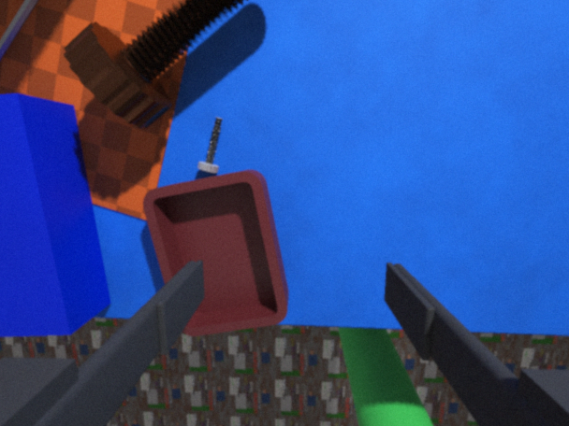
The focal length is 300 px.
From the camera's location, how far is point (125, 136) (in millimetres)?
183

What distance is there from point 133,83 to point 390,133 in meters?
0.14

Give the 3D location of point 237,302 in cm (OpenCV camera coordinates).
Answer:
(-3.1, 5.9, 19.8)

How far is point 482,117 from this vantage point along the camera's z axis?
17.1cm

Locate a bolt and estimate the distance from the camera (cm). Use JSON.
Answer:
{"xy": [211, 149], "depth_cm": 17.5}

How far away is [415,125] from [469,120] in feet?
0.10

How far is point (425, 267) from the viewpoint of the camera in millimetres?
190

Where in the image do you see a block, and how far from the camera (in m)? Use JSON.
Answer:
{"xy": [38, 220], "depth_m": 0.157}

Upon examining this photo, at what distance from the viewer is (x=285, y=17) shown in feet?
0.55

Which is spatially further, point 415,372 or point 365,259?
point 415,372

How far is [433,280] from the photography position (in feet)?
0.63

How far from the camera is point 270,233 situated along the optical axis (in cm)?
16.9

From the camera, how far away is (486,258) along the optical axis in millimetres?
186

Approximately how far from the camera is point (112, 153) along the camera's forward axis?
185 mm

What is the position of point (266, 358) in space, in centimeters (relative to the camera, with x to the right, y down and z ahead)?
(-6.8, 54.9, 113.5)

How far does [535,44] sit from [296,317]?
8.23 inches

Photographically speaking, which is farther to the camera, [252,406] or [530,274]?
[252,406]

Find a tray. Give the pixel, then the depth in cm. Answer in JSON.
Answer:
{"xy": [223, 248], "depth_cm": 19.1}

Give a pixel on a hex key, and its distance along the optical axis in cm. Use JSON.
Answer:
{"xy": [12, 31], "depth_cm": 17.1}

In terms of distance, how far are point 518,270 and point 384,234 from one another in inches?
3.40

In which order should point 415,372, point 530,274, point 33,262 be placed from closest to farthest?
point 33,262
point 530,274
point 415,372
